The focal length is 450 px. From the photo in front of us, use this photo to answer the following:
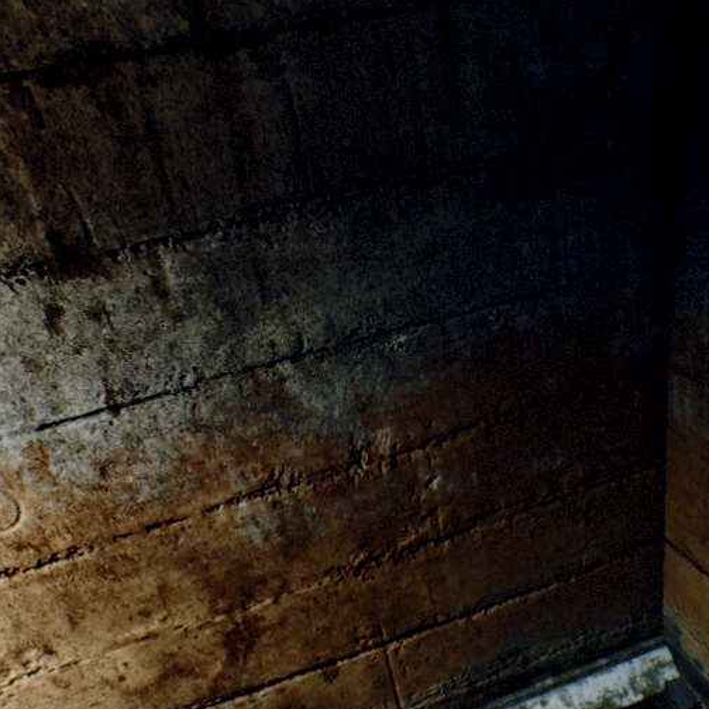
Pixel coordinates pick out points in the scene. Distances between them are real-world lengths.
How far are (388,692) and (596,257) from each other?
1507mm

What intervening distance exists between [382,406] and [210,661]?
2.98 feet

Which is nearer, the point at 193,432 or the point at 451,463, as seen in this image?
the point at 193,432

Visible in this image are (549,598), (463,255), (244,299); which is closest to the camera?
(244,299)

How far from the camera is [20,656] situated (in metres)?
1.18

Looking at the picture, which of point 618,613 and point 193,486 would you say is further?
point 618,613

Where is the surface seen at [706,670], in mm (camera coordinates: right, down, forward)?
(1191, 1067, 1501)

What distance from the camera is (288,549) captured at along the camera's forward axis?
125 cm

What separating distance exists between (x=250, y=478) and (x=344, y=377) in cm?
36

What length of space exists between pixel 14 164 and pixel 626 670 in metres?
2.39

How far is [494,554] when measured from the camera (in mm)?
1407

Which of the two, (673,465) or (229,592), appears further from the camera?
(673,465)

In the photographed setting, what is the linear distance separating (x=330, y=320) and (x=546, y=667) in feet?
4.97

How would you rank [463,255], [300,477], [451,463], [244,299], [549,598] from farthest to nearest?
[549,598] > [451,463] > [300,477] > [463,255] > [244,299]

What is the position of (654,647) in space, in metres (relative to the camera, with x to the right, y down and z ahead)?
(1.13, 1.10, 1.67)

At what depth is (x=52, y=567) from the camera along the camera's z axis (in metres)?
1.13

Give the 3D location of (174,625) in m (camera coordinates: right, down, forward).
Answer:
(-0.50, 0.75, 1.25)

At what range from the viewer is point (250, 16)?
2.85ft

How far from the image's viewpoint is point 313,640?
136 centimetres

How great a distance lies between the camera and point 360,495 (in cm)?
125

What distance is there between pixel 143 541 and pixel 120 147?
3.05ft

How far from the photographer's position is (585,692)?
1621 mm

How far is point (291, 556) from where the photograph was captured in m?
1.26
